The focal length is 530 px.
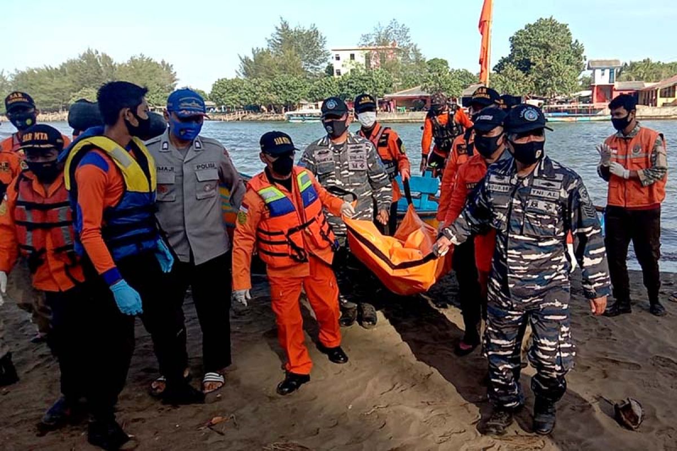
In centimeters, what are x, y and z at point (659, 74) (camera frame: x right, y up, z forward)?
(4008, 1883, 6550)

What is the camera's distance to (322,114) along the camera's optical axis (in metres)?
4.63

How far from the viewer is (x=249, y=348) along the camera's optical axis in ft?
14.6

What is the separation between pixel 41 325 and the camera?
4.03 meters

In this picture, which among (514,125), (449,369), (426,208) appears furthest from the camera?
(426,208)

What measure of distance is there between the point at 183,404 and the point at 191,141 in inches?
69.8

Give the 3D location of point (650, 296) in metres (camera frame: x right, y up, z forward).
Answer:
(3.02, -0.68, 5.07)

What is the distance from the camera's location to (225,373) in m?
4.00

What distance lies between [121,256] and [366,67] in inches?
3054

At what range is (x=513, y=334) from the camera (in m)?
3.03

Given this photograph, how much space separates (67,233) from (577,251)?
2.95m

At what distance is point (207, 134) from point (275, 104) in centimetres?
2580

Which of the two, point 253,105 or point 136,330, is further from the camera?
point 253,105

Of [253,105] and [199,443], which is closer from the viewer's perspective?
[199,443]

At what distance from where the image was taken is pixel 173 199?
3377 mm

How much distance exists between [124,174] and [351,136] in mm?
2365

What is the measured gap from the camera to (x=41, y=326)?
4.04 metres

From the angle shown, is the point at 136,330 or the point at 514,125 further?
the point at 136,330

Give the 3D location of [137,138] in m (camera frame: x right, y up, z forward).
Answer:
(-1.16, 0.50, 3.03)

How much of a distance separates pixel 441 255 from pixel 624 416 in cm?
148

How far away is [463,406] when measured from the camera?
349 centimetres

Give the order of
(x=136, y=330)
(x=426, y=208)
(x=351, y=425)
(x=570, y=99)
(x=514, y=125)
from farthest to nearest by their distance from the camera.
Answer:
(x=570, y=99)
(x=426, y=208)
(x=136, y=330)
(x=351, y=425)
(x=514, y=125)

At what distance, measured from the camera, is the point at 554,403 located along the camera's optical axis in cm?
323
